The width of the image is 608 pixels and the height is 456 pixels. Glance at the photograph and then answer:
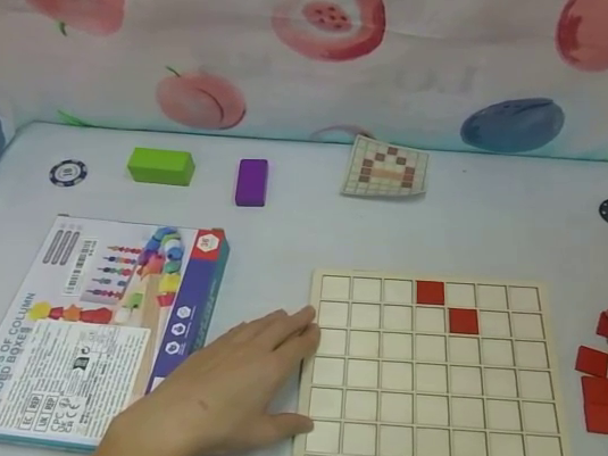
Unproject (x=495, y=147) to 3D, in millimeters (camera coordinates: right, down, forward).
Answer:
(214, -100, 601)

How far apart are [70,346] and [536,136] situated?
503 millimetres

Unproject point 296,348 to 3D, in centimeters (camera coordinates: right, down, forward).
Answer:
(-0.6, 11.0, 44.9)

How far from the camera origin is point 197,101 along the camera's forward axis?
0.58m

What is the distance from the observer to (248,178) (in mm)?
593

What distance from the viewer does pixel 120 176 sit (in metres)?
0.61

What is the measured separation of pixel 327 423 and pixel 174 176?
1.068 ft

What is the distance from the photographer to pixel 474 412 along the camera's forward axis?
44.3cm

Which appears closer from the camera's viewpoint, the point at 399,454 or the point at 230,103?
the point at 399,454

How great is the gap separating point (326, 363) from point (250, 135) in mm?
300

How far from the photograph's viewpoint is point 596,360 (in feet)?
1.53

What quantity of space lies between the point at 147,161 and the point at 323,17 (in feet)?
0.82

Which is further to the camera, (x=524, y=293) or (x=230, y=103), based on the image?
(x=230, y=103)

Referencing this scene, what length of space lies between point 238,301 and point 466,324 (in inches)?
8.32

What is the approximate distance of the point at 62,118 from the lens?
2.131 feet

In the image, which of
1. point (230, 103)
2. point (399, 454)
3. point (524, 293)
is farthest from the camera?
point (230, 103)

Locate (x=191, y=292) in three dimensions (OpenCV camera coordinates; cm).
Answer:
(-9.9, 6.4, 48.9)

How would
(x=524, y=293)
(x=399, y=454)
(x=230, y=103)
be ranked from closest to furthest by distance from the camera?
(x=399, y=454)
(x=524, y=293)
(x=230, y=103)

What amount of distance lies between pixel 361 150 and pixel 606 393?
0.36m

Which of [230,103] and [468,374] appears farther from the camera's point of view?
[230,103]

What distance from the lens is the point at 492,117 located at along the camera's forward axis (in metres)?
0.55

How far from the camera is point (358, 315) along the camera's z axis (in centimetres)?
49.9

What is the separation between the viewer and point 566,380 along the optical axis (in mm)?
456
